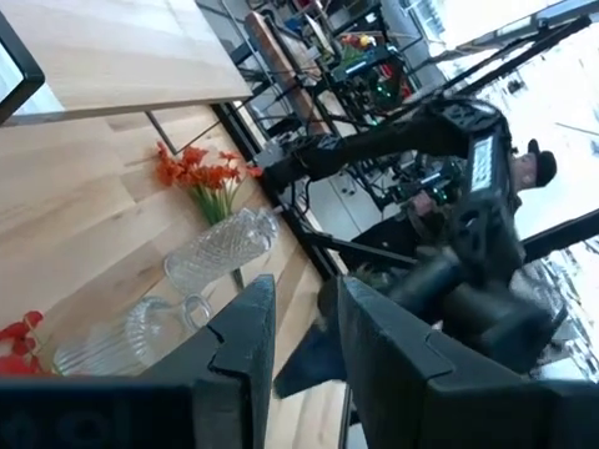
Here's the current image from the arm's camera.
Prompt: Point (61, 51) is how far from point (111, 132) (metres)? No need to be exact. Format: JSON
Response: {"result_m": 0.25}

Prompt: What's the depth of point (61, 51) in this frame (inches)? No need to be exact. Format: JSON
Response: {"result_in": 10}

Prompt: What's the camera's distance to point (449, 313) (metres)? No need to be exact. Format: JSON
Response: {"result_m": 0.35}

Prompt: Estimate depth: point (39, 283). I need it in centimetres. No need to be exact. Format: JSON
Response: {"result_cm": 31}

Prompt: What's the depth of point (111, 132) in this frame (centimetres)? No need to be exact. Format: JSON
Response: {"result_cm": 48}

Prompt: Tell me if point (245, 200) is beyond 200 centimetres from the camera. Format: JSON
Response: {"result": false}

